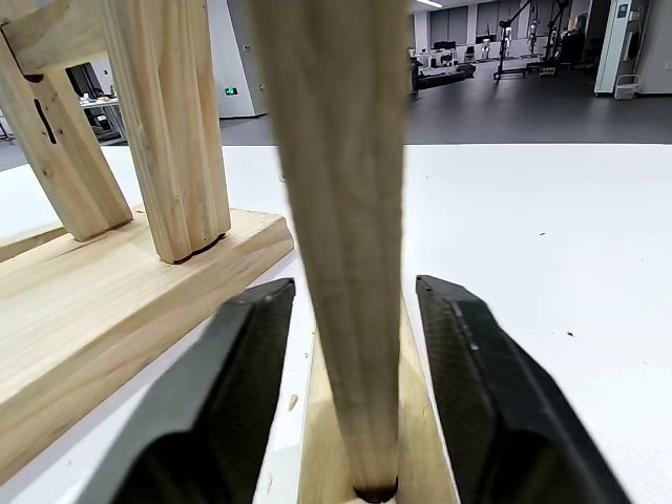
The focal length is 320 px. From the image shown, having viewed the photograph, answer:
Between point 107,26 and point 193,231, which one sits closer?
point 107,26

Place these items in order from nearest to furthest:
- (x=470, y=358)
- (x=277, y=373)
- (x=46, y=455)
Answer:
(x=470, y=358) < (x=277, y=373) < (x=46, y=455)

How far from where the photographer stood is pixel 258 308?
74 millimetres

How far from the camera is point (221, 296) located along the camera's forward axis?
16.9 centimetres

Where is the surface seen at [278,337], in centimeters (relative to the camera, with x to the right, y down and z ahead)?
(-1.9, 1.9, 8.5)

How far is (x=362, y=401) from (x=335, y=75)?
5.8cm

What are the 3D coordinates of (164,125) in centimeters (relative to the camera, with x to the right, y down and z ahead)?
(-7.8, -6.0, 13.5)

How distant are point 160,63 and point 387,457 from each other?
0.16 metres

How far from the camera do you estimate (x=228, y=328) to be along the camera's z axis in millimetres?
67

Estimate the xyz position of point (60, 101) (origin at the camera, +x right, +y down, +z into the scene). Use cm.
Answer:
(-16.6, -9.5, 18.1)

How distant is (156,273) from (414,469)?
145mm

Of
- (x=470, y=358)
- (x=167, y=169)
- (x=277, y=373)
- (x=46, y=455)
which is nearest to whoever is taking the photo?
(x=470, y=358)

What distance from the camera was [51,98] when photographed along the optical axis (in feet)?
0.58

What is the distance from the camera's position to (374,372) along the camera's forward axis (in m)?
0.06

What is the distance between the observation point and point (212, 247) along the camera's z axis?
0.18 metres

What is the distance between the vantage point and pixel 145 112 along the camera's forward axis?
0.419ft

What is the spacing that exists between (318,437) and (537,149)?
11.96 inches

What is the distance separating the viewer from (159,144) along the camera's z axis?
5.35 inches

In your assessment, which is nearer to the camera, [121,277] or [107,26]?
[107,26]

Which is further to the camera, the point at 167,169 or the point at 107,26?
the point at 167,169

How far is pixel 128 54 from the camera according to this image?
117mm

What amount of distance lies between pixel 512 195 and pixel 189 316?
0.708 feet
